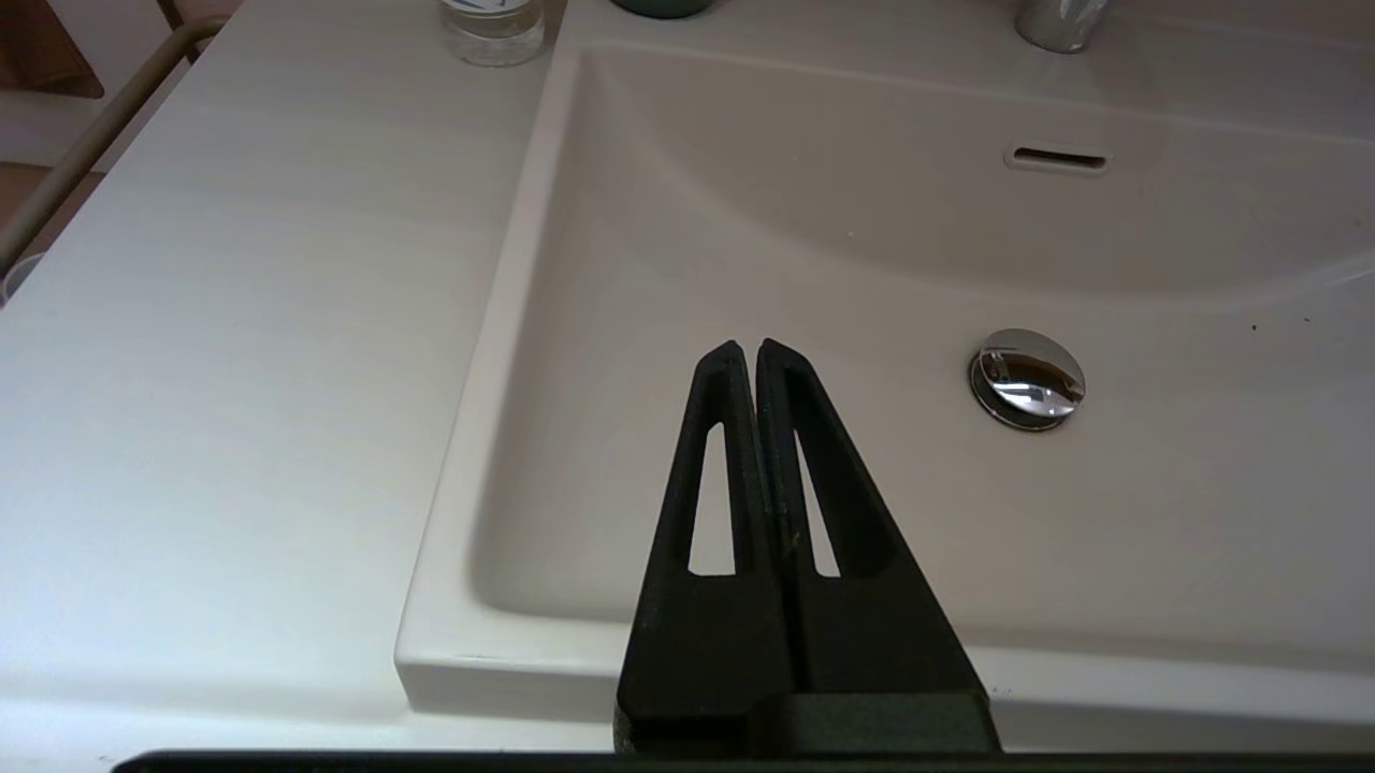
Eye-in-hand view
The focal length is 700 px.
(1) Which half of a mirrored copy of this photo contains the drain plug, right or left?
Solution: Left.
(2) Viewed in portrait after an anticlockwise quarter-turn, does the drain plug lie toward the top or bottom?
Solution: Top.
